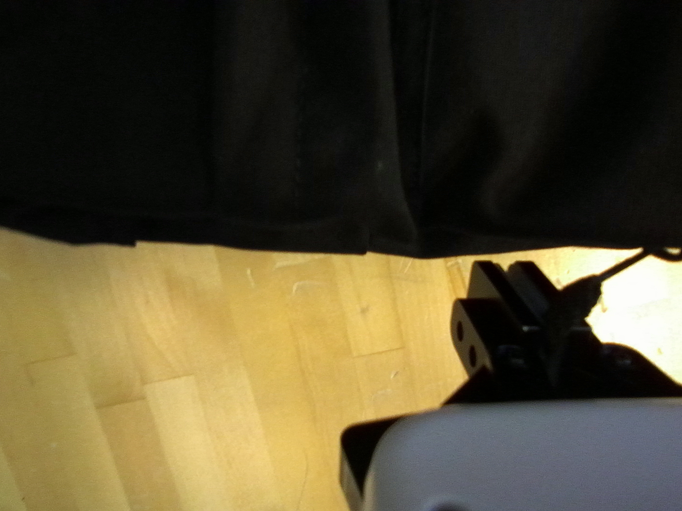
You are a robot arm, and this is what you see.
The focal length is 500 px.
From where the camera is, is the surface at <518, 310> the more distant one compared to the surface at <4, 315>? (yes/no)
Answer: No
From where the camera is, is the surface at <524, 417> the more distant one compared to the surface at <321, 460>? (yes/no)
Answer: No
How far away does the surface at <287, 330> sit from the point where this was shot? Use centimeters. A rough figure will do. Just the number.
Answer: 27
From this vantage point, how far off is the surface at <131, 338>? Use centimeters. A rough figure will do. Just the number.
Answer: 26
